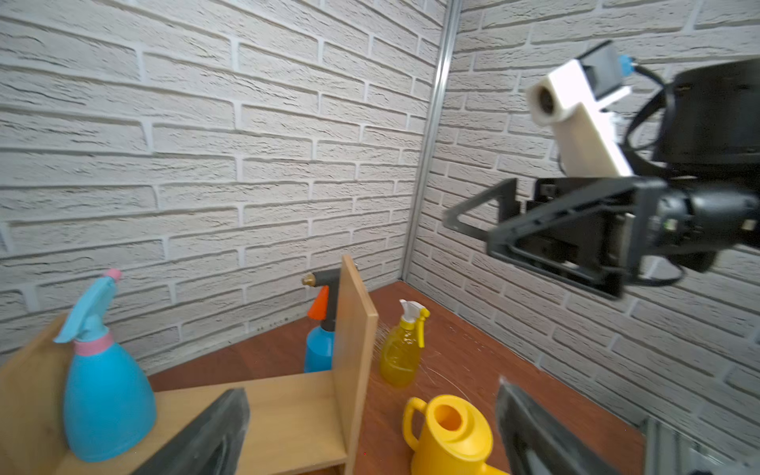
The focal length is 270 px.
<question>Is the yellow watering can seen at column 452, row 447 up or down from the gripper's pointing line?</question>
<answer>Down</answer>
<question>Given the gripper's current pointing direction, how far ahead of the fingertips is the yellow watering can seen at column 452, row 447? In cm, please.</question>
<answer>About 14.2 centimetres</answer>
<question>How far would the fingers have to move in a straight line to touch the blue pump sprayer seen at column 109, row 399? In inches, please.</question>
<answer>About 15.5 inches</answer>
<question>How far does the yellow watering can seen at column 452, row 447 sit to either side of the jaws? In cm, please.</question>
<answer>Right by 10.6 centimetres</answer>
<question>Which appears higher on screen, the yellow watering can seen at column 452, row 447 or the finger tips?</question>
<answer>The finger tips</answer>
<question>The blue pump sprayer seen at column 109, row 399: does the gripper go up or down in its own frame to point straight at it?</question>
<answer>Down</answer>
